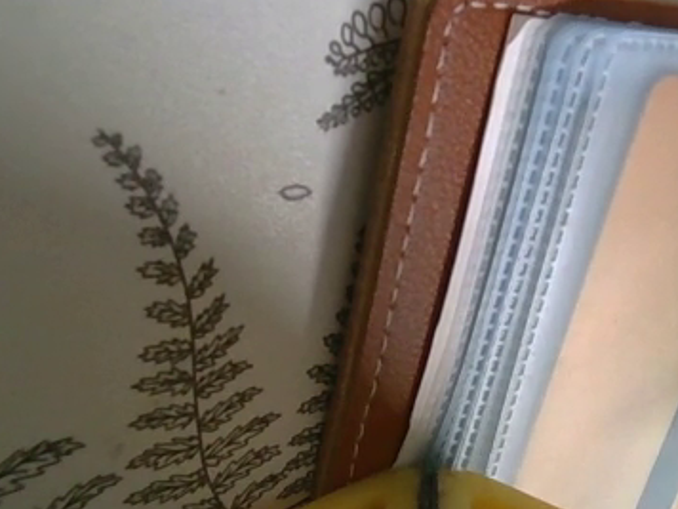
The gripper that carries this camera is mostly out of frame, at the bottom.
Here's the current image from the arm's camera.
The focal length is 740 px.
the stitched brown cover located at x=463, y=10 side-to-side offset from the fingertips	3 millimeters to the right
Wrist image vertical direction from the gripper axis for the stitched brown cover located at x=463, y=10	up
